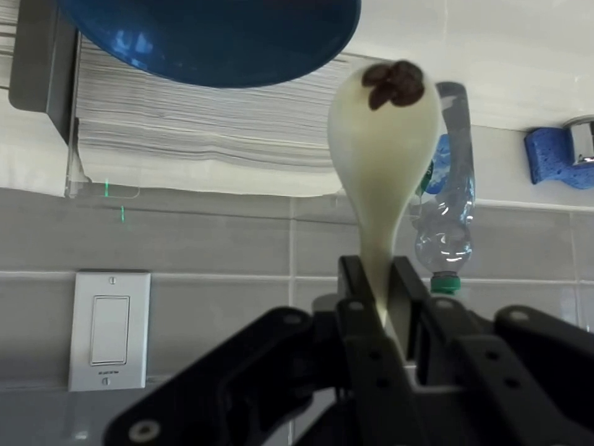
Give me the range from the camera to the pale spoon at pixel (382,148).
A) 16 cm B) 22 cm C) 11 cm D) 31 cm
-> A) 16 cm
Is it pixel (229,357) or pixel (298,114) that's farther from the camera?
A) pixel (229,357) B) pixel (298,114)
-> B) pixel (298,114)
Is pixel (383,298) nearer to the point the photo was taken from than pixel (160,36)?
A) Yes B) No
-> A) Yes
I'd like to know which is nearer the camera: pixel (491,77) or pixel (260,19).
A) pixel (260,19) B) pixel (491,77)
-> A) pixel (260,19)
